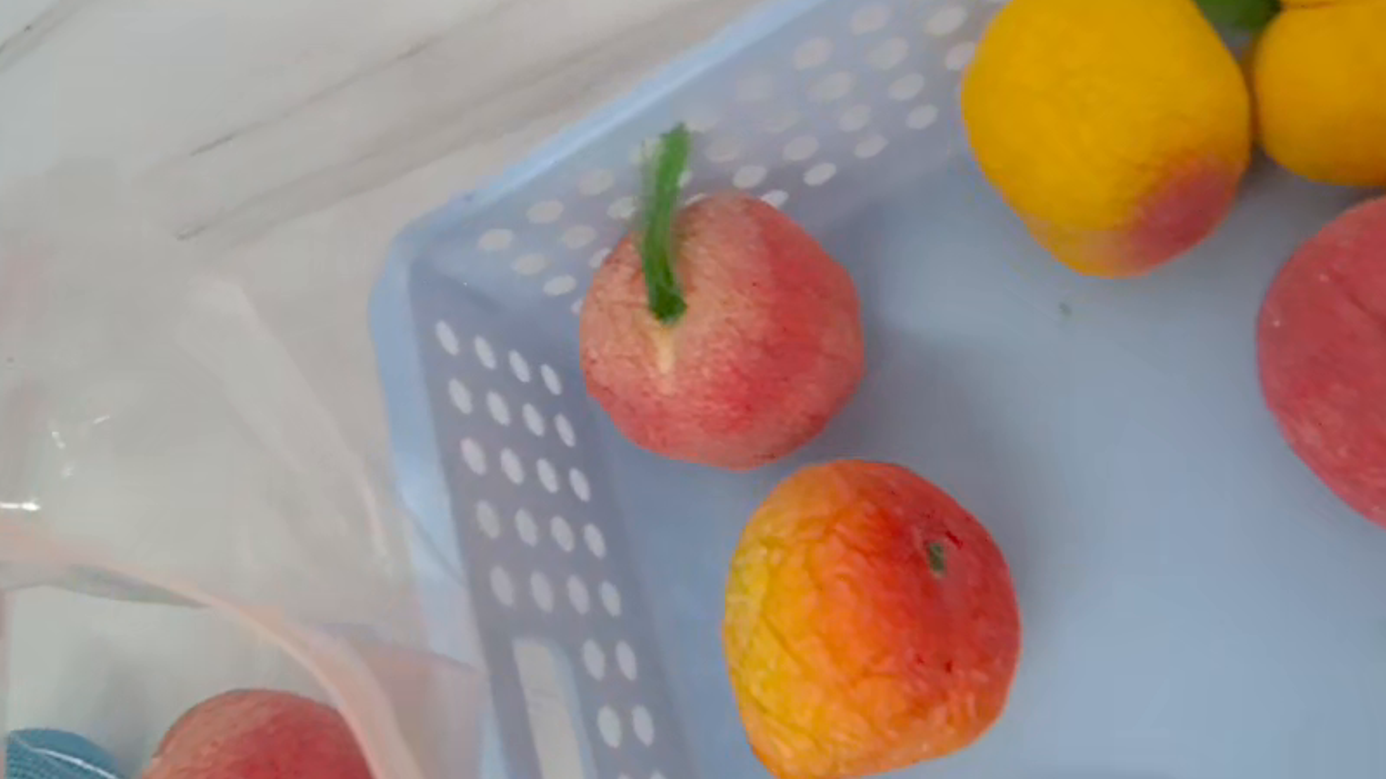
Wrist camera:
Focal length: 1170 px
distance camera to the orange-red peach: 0.232 m
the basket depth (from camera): 0.252 m
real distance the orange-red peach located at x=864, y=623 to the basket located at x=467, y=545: 0.086 m
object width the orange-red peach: 0.063 m
